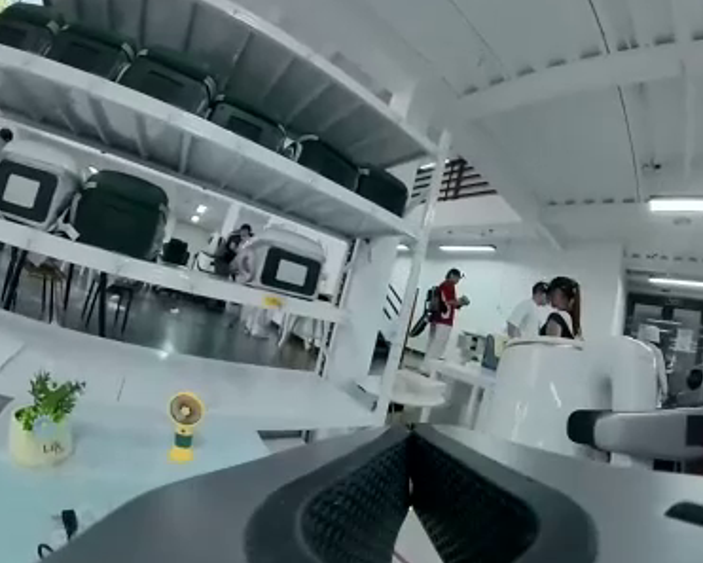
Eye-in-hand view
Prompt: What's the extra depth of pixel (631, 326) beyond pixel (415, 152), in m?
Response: 2.85m.

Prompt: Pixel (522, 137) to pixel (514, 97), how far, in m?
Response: 0.71m.

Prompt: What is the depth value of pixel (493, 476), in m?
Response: 0.06m.

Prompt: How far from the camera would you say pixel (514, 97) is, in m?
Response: 1.65m.

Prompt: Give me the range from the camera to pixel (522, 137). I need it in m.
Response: 2.22m.

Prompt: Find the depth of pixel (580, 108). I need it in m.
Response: 1.60m.

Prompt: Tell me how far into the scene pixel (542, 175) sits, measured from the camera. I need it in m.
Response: 2.64m.

